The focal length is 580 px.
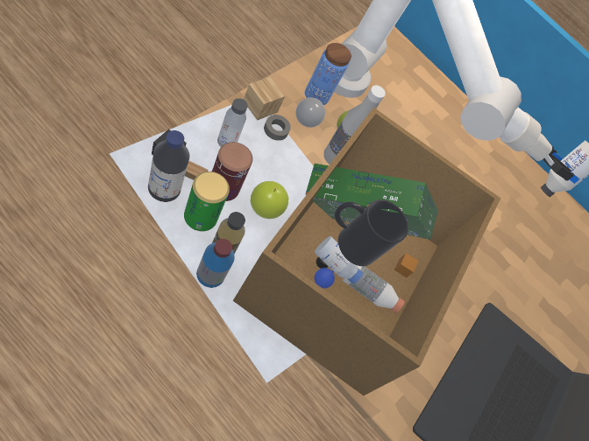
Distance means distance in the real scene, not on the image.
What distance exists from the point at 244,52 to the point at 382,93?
1.201 m

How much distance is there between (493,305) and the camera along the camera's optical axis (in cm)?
124.5

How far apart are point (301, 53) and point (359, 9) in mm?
434

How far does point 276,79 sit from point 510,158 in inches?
25.05

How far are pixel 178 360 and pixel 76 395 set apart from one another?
0.268m

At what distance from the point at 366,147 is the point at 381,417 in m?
0.528

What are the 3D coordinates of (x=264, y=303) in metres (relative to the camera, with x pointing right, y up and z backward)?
(-0.053, -0.145, -1.022)

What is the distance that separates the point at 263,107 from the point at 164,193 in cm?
30.6

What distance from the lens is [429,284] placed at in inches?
44.41

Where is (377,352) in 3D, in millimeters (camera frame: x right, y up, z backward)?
(133, -212, -931)

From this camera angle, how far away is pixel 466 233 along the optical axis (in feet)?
3.689

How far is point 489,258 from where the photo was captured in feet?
4.325

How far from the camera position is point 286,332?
106.1cm

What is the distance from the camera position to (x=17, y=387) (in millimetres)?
1456

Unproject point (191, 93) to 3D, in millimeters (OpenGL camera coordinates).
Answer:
(-360, 446, -2040)

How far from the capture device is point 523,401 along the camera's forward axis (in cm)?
115.8

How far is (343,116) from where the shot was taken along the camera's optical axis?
1.317m

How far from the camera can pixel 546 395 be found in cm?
117.9
